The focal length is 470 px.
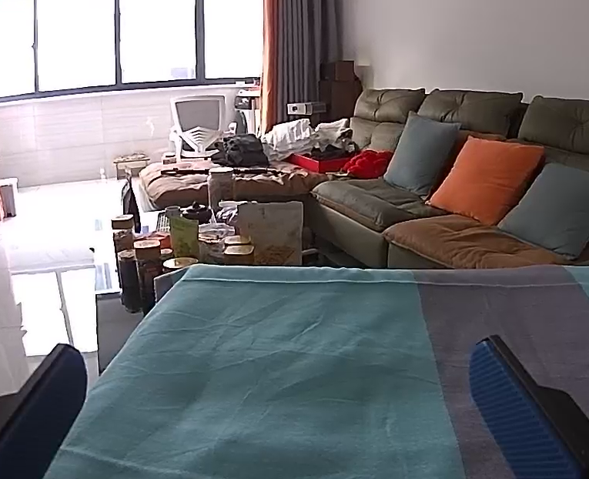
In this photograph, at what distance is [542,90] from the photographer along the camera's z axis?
2044 millimetres

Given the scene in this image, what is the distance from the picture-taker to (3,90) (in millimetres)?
3949

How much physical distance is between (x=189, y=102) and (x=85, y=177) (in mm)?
1505

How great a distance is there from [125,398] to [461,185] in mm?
1929

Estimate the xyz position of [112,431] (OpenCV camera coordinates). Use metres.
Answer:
(-0.100, 0.108, 0.235)

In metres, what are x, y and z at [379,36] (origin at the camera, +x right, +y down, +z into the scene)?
(0.664, -1.538, 3.347)

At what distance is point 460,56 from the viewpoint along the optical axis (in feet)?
8.474

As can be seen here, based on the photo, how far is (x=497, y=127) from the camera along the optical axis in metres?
2.094

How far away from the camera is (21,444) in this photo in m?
0.073

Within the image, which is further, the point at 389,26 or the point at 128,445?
the point at 389,26

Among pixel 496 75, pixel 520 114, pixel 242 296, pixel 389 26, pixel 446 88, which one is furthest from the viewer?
pixel 389 26

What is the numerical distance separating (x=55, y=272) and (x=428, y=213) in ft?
6.484

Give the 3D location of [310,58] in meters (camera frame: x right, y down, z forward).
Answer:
(0.144, -1.524, 3.815)

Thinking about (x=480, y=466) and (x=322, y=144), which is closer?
(x=480, y=466)

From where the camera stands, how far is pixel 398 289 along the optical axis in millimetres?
415

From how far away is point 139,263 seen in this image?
3.762ft

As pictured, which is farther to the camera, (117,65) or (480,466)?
(117,65)

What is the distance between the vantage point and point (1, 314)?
1.893 meters

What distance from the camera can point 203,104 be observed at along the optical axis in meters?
3.889

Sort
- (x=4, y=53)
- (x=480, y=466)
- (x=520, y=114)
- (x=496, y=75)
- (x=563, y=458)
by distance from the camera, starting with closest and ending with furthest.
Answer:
(x=563, y=458), (x=480, y=466), (x=520, y=114), (x=496, y=75), (x=4, y=53)

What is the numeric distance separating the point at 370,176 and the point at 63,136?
3.336 meters

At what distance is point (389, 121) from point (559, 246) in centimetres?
162.0

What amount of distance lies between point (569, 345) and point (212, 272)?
1.072 feet
